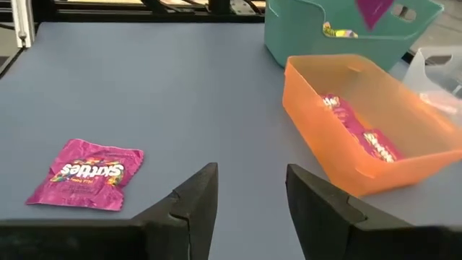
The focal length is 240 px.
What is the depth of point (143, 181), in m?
0.23
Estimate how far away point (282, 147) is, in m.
0.28
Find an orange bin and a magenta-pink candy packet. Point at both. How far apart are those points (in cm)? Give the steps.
Orange bin: pixel (345, 76), depth ≈ 34.7 cm
Magenta-pink candy packet: pixel (94, 169), depth ≈ 22.4 cm
Offset across the image ≈ 32.2 cm
Depth offset = 34.7 - 22.4 = 12.3 cm
Straight-line distance = √(offset across the image² + depth offset²) = √(32.2² + 12.3²) = 34.5 cm
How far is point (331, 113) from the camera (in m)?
0.23
